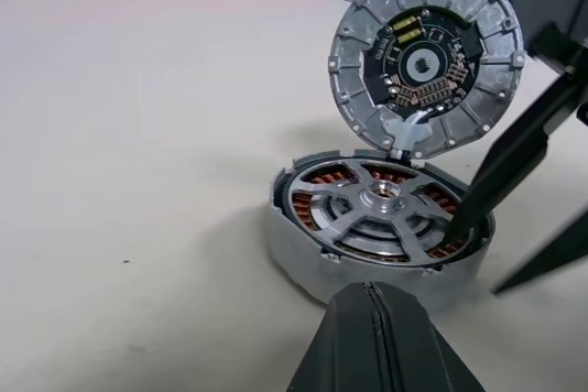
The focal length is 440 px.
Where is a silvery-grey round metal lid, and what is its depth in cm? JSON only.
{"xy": [424, 66], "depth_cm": 18.1}
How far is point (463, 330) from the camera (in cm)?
17.4
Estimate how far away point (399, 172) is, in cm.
20.3
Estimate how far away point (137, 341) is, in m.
0.15
